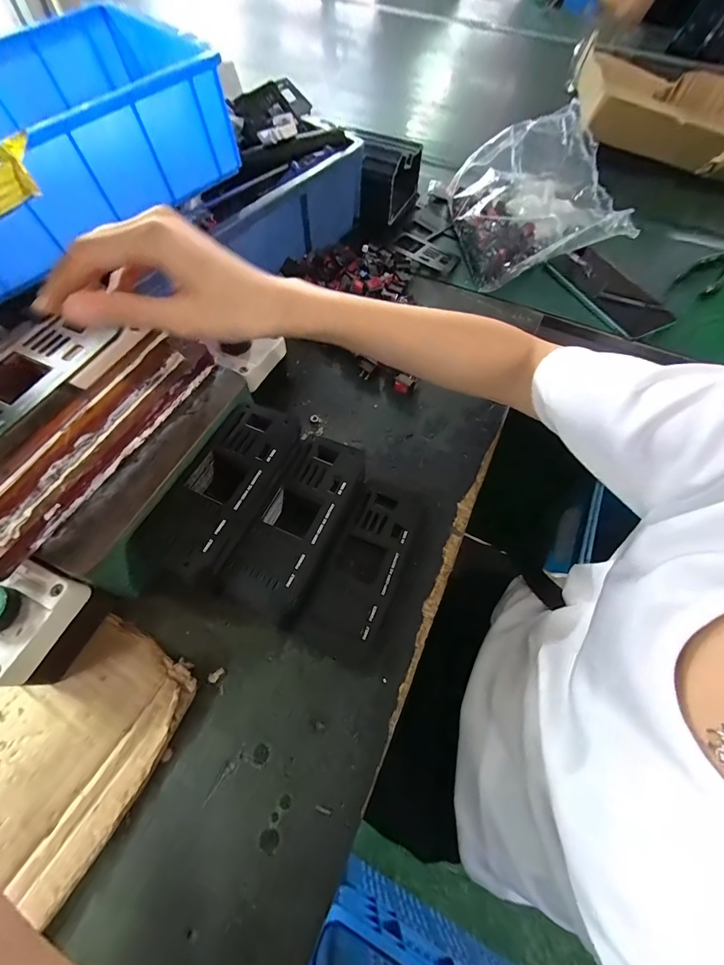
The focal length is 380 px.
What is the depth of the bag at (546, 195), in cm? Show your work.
Edges: (474, 283), (631, 210)
Real size: about 23.6 cm
Apparent size = sqrt((631 - 474)^2 + (283 - 210)^2) = 173 px
Depth = focal length * real size / apparent size = 380 * 23.6 / 173 = 51.8 cm
